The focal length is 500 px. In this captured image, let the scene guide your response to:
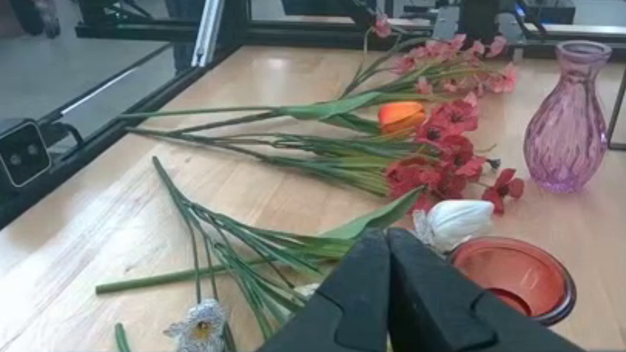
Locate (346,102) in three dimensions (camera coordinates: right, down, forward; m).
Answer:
(0.033, -0.072, 0.491)

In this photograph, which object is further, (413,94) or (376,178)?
(413,94)

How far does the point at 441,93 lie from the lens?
553mm

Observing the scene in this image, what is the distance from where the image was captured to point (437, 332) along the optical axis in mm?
67

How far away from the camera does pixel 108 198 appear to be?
40.7 centimetres

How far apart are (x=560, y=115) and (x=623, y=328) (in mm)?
164

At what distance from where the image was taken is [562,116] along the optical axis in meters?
0.37

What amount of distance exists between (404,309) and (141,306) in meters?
0.26

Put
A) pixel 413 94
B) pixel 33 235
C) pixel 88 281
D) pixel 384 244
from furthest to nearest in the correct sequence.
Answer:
pixel 413 94
pixel 33 235
pixel 88 281
pixel 384 244

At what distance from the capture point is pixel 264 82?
2.029 feet

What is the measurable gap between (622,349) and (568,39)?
52.6 centimetres

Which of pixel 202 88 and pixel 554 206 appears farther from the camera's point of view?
pixel 202 88

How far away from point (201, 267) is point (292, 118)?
23.6 cm

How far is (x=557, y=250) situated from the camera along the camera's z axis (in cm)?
32.7

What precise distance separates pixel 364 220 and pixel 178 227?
138mm

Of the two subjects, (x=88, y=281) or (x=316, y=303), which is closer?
(x=316, y=303)

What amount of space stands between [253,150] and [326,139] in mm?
72

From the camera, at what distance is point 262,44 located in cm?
75.9

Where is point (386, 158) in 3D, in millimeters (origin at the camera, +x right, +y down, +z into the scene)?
(61, -15, 409)

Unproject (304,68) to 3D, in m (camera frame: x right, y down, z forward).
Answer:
(-0.010, -0.141, 0.658)

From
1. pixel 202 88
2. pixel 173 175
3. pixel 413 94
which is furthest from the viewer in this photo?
pixel 202 88

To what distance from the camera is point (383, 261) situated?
0.09m

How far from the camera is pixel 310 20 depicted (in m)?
0.77
